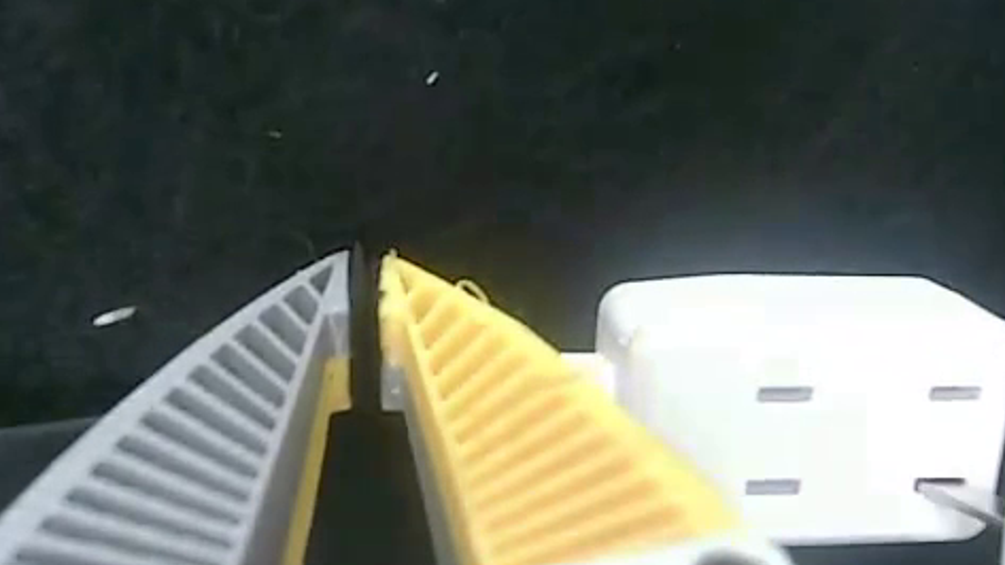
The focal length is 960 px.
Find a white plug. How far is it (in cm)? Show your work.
Position in the image: (821, 394)
Edge pixels: (799, 277), (799, 542)
Size in pixels = 542 - 277 = 265 px
True size ≈ 3.1 cm
Distance = focal length × true size / size in pixels = 960 × 3.1 / 265 = 11.2 cm
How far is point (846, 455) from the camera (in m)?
0.114
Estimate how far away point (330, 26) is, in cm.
11.0
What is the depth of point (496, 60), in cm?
11.5
